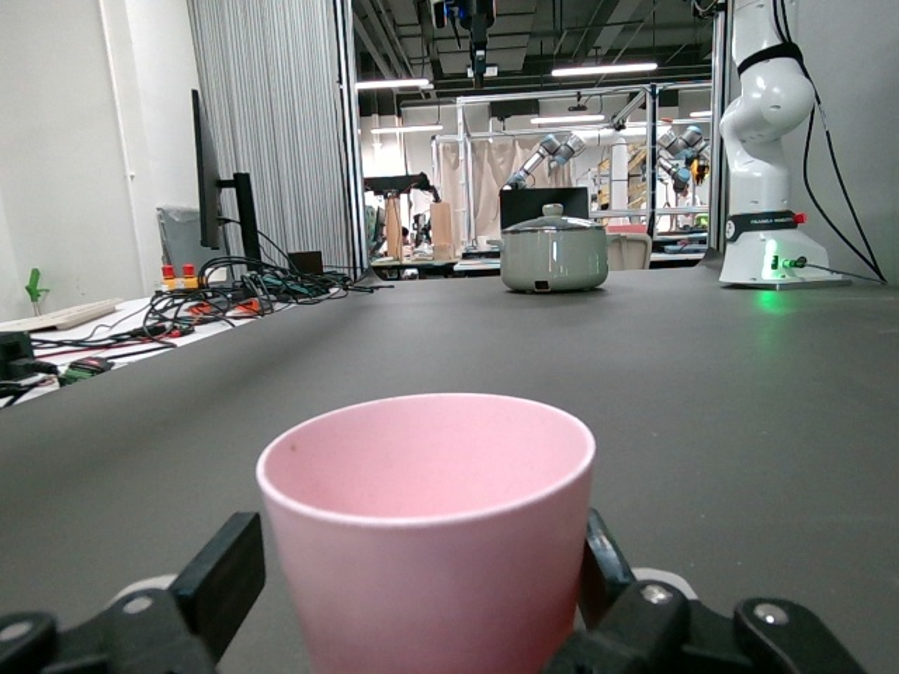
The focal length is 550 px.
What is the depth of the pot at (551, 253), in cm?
121.3
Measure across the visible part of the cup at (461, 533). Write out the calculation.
Physical size: about 6.8 cm
Edge pixels: (274, 533), (583, 533)
Apparent size = 583 - 274 = 309 px
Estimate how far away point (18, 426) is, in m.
0.435
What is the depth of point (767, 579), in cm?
19.6
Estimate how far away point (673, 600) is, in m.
0.104
